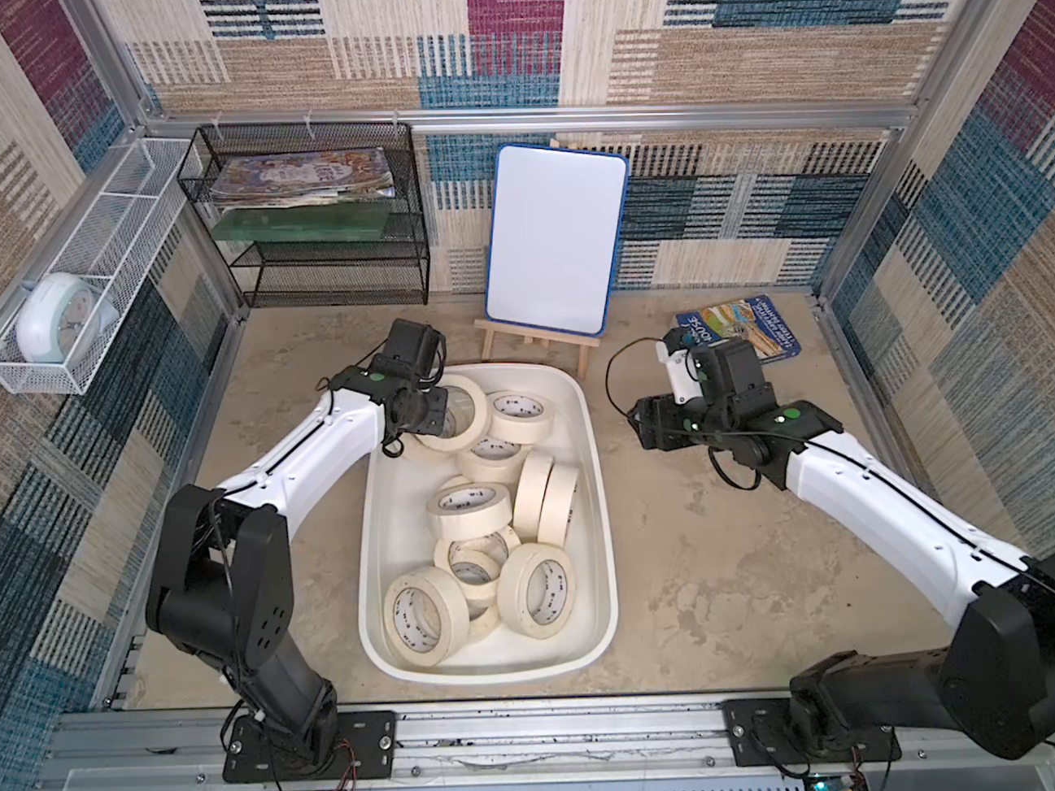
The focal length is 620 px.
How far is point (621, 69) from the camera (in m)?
0.929
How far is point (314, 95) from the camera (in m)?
0.945
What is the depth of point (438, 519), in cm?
81.2
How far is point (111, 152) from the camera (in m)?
0.896
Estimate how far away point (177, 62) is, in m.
0.900
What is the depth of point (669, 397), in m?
0.765
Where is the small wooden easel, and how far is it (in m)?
(584, 342), 1.058 m
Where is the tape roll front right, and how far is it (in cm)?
(538, 583), 85.8 cm
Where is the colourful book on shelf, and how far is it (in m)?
(322, 173), 0.878 m
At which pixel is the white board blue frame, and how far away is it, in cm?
(555, 227), 101.3 cm
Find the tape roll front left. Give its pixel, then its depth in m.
(428, 607), 0.757 m
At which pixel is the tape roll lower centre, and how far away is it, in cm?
(477, 561), 85.5 cm
